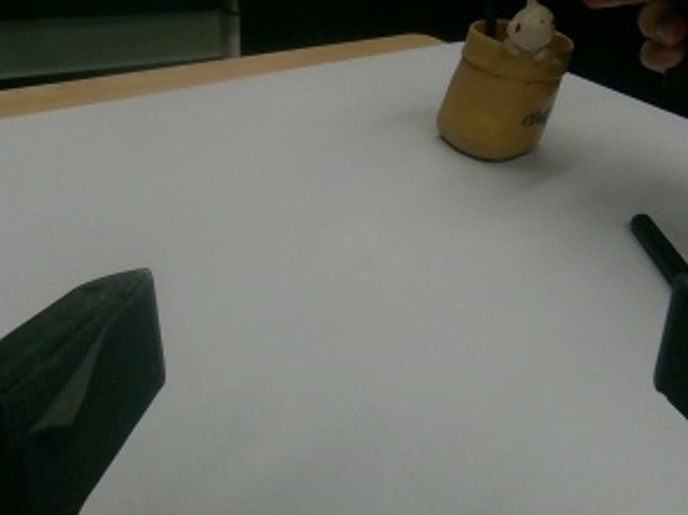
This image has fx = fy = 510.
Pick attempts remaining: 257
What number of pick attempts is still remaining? 257 pick attempts
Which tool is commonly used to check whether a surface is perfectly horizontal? A spirit level
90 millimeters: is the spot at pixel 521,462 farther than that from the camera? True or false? true
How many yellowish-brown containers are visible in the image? There is one yellowish-brown container.
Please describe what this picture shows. The picture shows a white work surface with a yellowish-brown container bearing a small pale figure on its rim, a dark slender object at the right, part of a person's hand in the upper right corner, and two dark gripper jaws at the edges.
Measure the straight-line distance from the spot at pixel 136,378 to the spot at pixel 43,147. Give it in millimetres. 292
